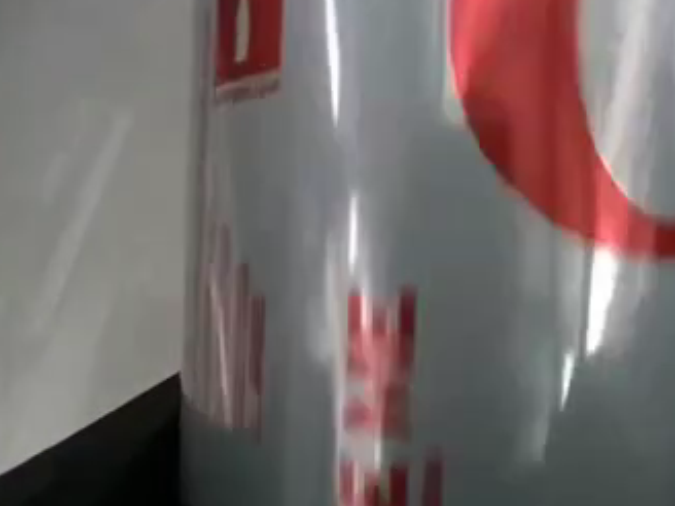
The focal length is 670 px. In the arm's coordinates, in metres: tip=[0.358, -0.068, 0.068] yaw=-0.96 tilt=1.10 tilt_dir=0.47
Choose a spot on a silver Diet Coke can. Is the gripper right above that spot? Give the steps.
Silver Diet Coke can: pixel (457, 124)
Where the gripper would land: (398, 393)
Error right in the picture ≈ -0.015 m, after correcting for the viewing angle (in raw pixels, the point is right of the landing spot)
Error up in the picture ≈ -0.010 m, after correcting for the viewing angle (in raw pixels, the point is above the landing spot)
Picture right, in the arm's axes = (cos(yaw), sin(yaw)) = (cos(-0.96), sin(-0.96)) = (0.574, -0.819)
Picture up, in the arm's axes = (-sin(yaw), cos(yaw)) = (0.819, 0.574)
Move = error right · picture right + error up · picture up = -0.015 · (0.574, -0.819) + (-0.010) · (0.819, 0.574) = (-0.017, 0.007) m
New position = tip + move = (0.358, -0.068) + (-0.017, 0.007) = (0.341, -0.061) m
Distance to move = √((-0.017)² + 0.007²) = 0.018 m
Lined up (within 0.02 m)? 0.018 < 0.02, so yes
